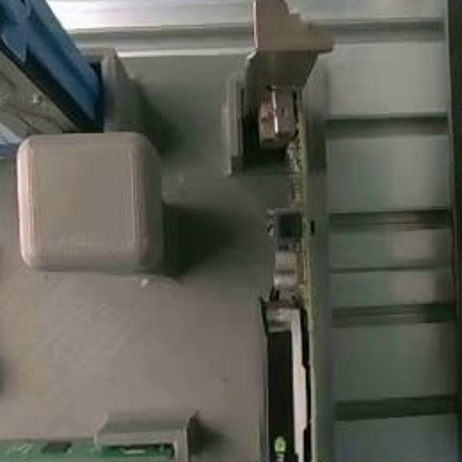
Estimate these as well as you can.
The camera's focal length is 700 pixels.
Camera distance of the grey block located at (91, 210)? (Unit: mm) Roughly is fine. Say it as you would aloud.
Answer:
One hundred forty-eight millimetres.
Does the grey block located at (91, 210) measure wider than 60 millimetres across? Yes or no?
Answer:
No.
